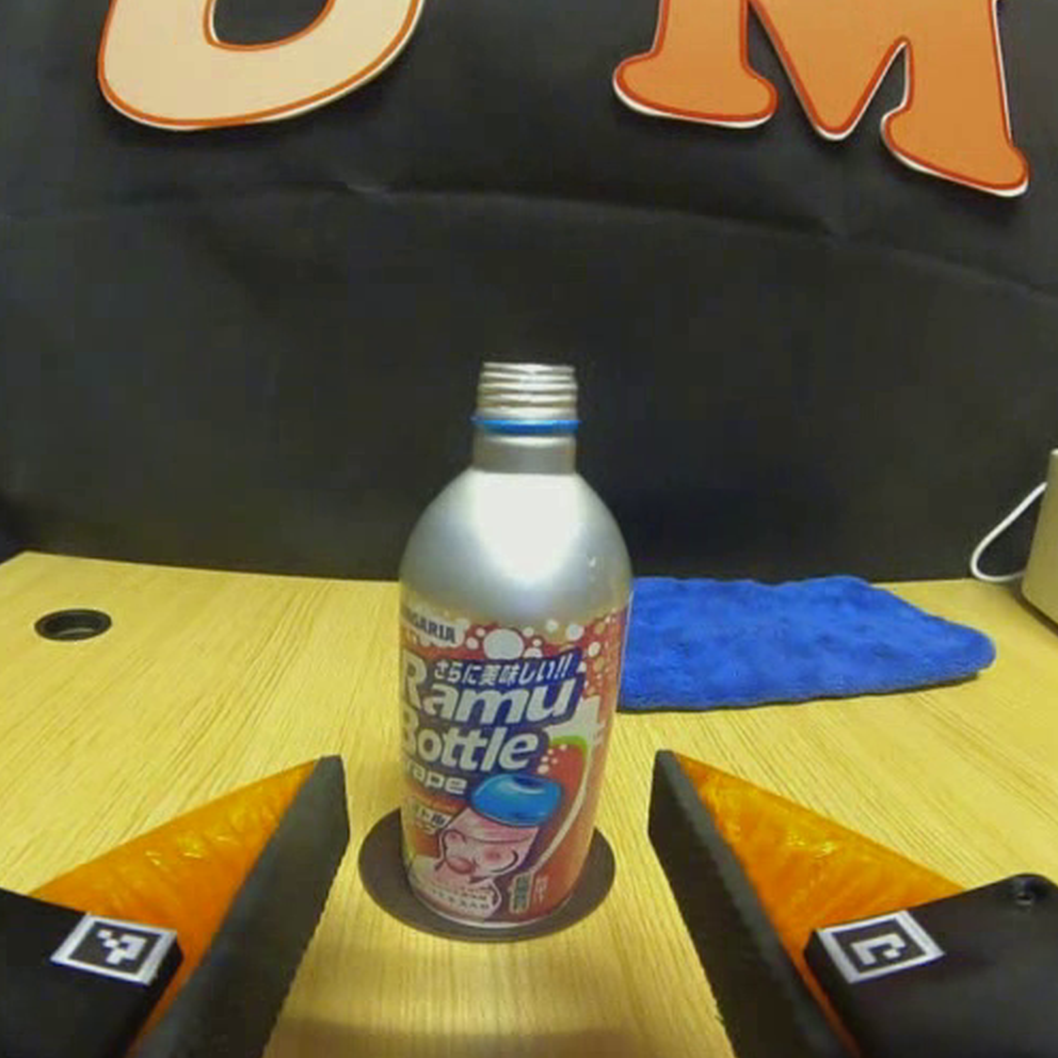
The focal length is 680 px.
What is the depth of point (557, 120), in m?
0.408
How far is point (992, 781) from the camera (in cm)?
23.4
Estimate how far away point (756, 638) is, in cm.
39.6
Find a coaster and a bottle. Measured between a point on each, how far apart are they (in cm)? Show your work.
Coaster: pixel (393, 892), depth ≈ 19.4 cm
Bottle: pixel (510, 685), depth ≈ 15.7 cm
Gap across the image ≈ 10.8 cm
Depth gap = 19.4 - 15.7 = 3.7 cm
Straight-line distance = √(gap across the image² + depth gap²) = √(10.8² + 3.7²) = 11.4 cm
